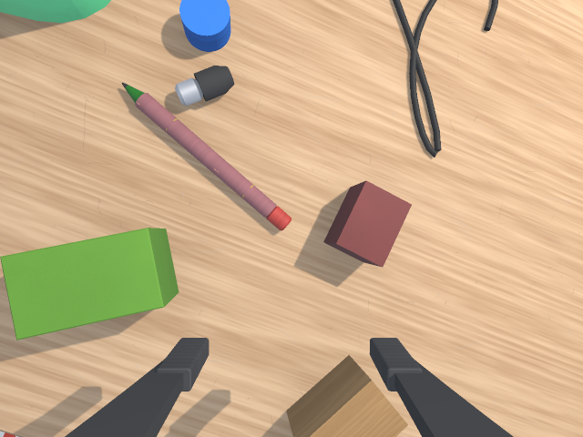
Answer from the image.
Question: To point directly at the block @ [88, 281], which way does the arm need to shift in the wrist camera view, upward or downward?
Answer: up

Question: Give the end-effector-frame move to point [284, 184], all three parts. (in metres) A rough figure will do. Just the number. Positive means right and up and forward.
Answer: (+0.00, +0.07, +0.11)

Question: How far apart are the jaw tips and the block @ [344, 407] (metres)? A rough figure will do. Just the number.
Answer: 0.08

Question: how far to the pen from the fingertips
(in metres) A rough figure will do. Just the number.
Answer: 0.13

